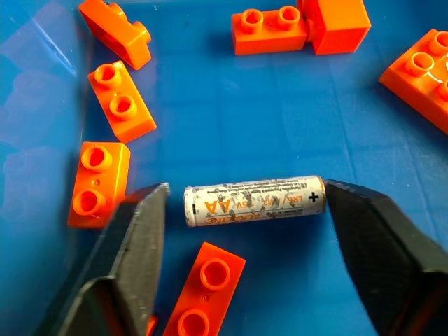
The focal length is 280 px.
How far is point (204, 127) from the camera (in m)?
0.114
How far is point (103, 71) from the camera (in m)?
0.113
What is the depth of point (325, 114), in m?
0.115
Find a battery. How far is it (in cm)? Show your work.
Position in the image: (226, 203)
Opposite edges: (185, 207), (325, 194)
Apparent size = √((325 − 185)² + (207 − 194)²) = 141 px
Physical size ≈ 4.9 cm
Depth = focal length × physical size ÷ apparent size = 280 × 4.9 ÷ 141 = 9.7 cm
